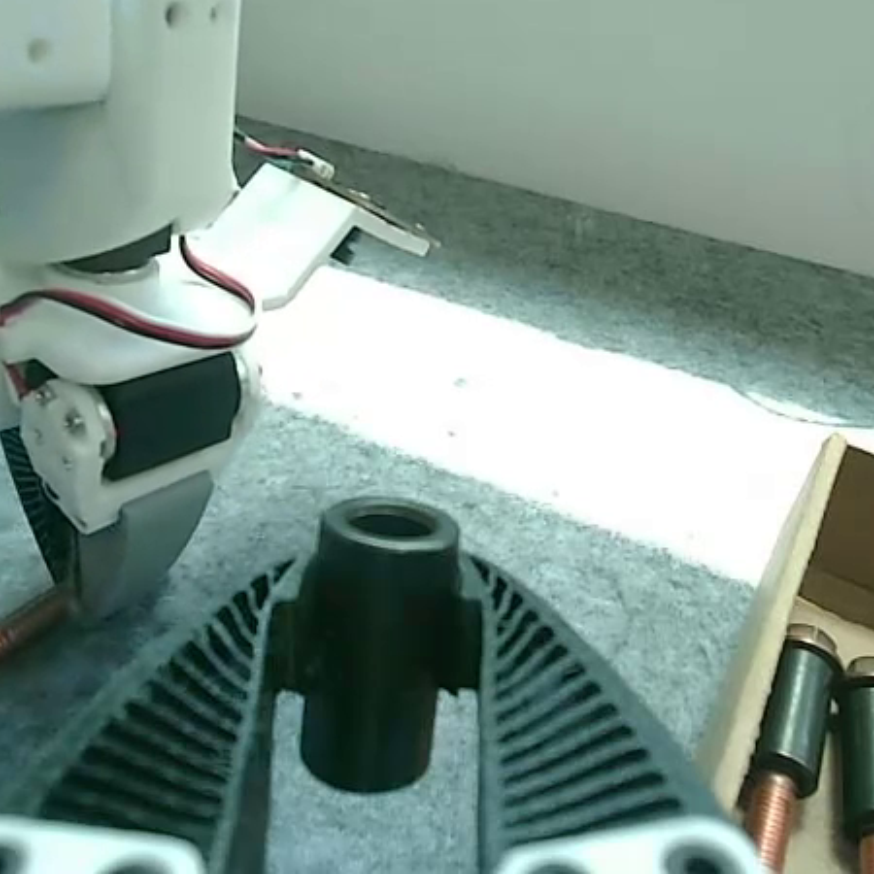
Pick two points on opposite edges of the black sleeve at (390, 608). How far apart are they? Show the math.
Physical size ≈ 4.1 cm
Edges: (368, 793), (404, 500)
Size in the image = √((404 - 368)² + (793 - 500)²) = 295 px
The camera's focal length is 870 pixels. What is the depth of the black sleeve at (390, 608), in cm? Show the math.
Depth = focal length · physical size / size in the image = 870 · 4.1 / 295 = 12.1 cm
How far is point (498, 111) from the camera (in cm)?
46.2
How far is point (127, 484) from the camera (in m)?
0.185
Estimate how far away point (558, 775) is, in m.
0.084
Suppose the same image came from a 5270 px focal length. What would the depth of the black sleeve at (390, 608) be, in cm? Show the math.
Depth = focal length · physical size / size in the image = 5270 · 4.1 / 295 = 73.2 cm
